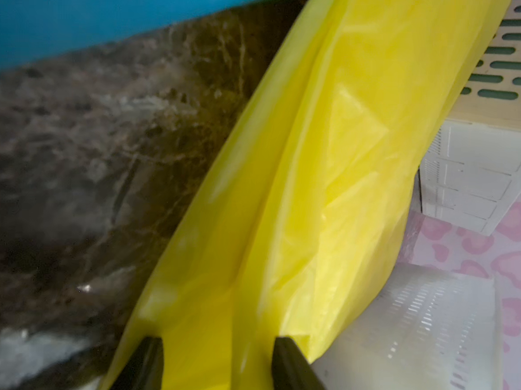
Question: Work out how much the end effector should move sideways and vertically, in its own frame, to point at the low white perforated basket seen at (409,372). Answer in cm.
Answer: The gripper should go 14.1cm to the right and 12.8cm down.

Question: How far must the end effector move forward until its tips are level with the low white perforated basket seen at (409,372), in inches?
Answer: 3.0in more.

